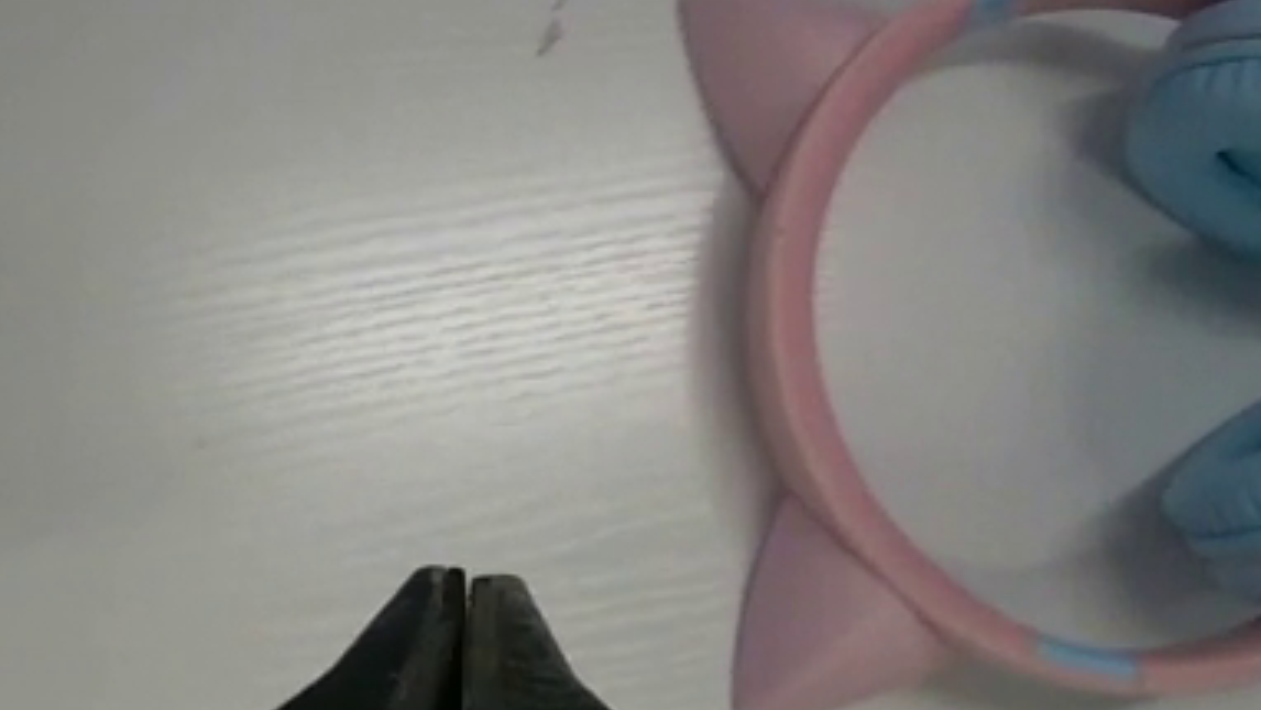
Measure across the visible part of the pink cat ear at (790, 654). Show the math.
Real size ≈ 4.5 cm
Opposite edges: (736, 709), (874, 571)
Size in pixels = sqrt((874 - 736)^2 + (709 - 571)^2) = 195 px
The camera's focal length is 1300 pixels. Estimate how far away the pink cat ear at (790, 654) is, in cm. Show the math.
Depth = focal length * real size / size in pixels = 1300 * 4.5 / 195 = 30.0 cm
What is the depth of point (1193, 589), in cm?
31.4
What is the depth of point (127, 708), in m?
0.267
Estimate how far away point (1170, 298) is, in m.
0.320
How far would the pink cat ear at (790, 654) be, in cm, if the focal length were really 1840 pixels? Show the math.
Depth = focal length * real size / size in pixels = 1840 * 4.5 / 195 = 42.5 cm
